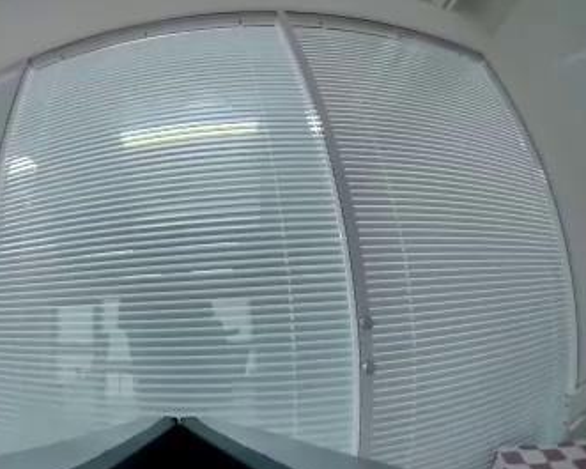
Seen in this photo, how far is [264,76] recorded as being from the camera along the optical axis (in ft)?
2.71

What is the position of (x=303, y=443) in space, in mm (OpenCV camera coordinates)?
(60, 473, 531)

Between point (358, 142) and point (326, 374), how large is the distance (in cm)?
62.6

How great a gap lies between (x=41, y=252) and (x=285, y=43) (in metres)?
1.04

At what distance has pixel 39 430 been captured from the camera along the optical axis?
0.34 meters

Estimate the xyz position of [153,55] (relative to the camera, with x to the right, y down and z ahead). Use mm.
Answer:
(-419, -644, 778)

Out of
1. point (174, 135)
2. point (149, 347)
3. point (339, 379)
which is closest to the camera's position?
point (149, 347)

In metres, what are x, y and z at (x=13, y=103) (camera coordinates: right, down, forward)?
(-0.938, -0.559, 0.600)

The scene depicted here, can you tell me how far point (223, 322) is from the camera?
0.57 meters

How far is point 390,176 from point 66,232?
0.90 metres

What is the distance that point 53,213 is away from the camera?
0.53 metres

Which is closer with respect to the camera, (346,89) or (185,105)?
(185,105)

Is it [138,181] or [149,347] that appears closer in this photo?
[149,347]

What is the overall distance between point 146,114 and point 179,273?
50.0 centimetres

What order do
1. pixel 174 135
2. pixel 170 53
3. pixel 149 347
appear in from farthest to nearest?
pixel 170 53, pixel 174 135, pixel 149 347

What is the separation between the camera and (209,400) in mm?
506

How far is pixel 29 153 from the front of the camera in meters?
0.56

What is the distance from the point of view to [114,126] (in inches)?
25.93

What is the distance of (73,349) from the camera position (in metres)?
0.45

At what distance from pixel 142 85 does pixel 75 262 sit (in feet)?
1.97

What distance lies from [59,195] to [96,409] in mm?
596

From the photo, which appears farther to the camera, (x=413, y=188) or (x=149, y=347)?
(x=413, y=188)

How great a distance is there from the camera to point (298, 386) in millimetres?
570
